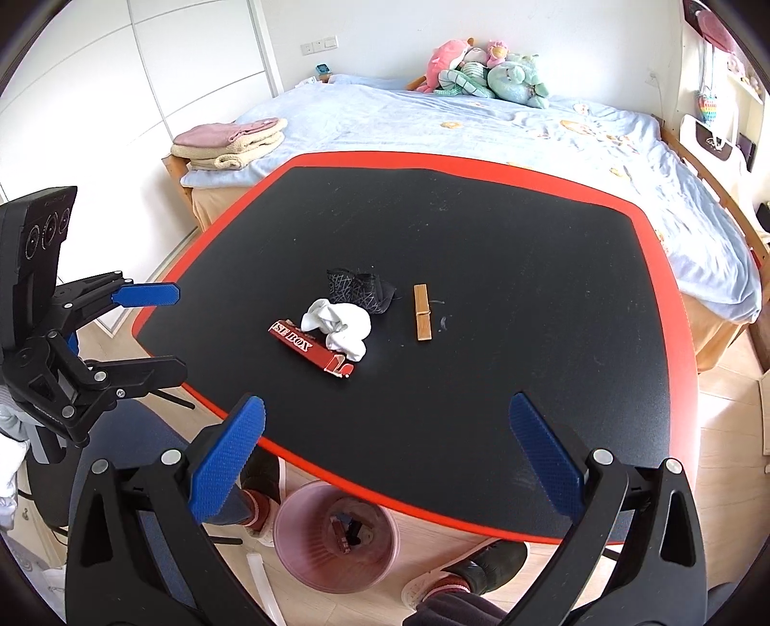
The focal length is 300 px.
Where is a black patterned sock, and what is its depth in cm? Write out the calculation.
Location: (358, 288)
Edges: (327, 280), (393, 299)
Apparent size = sqrt((393 - 327)^2 + (299 - 280)^2) = 69 px
Real size: about 6.6 cm
Depth = focal length * real size / apparent size = 300 * 6.6 / 69 = 28.7 cm
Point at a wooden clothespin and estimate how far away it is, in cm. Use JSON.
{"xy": [422, 312], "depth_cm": 27.2}
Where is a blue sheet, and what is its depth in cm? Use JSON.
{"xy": [481, 125], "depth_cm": 76.1}
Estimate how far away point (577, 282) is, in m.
0.28
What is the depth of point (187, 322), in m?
0.32
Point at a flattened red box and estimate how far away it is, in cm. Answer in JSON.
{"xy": [308, 347], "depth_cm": 25.6}
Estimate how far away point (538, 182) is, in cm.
40.9
